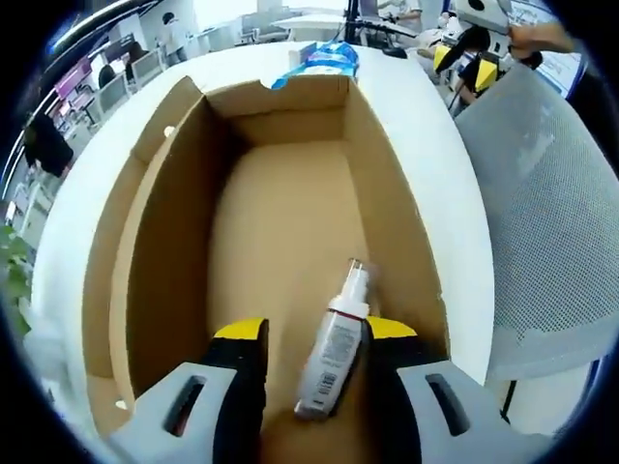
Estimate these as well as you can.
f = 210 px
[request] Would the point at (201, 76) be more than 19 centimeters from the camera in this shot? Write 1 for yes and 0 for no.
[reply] 1
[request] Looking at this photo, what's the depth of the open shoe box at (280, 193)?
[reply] Roughly 20.1 centimeters.
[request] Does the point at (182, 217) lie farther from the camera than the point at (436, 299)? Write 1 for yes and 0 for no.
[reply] 1
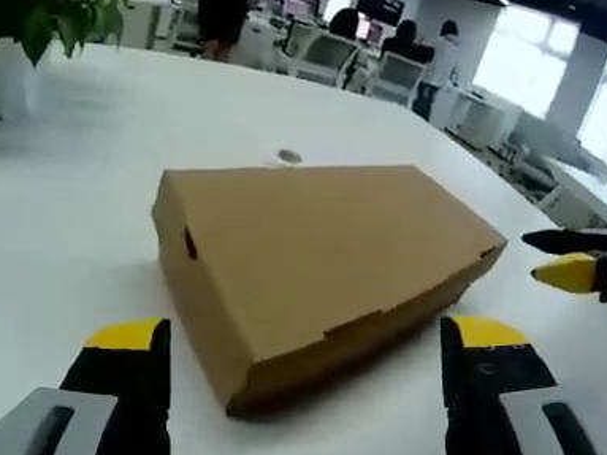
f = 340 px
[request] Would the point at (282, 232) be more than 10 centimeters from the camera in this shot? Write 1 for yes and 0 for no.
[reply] 1
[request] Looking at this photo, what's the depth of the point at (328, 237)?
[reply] Roughly 22.6 centimeters.
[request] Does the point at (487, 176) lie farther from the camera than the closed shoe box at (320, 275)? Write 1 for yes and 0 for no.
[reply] 1
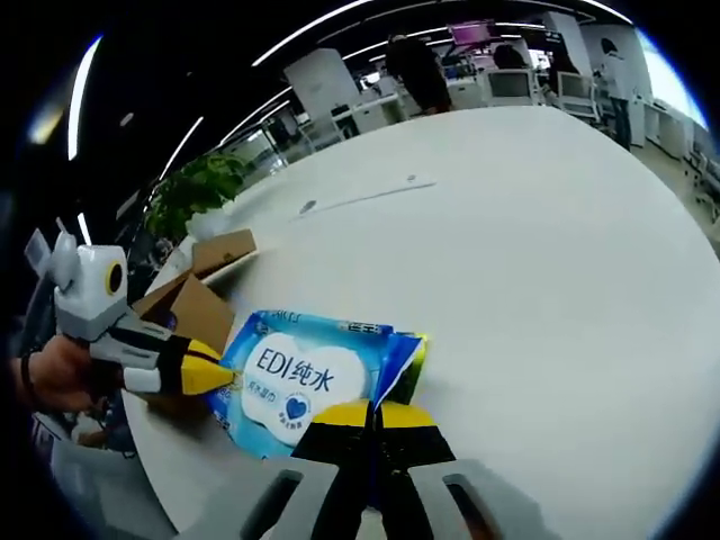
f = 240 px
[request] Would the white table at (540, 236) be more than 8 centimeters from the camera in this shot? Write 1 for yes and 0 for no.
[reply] 1
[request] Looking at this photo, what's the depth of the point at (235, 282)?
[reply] Roughly 37.4 centimeters.
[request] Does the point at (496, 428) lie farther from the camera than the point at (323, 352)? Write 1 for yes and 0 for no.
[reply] 0
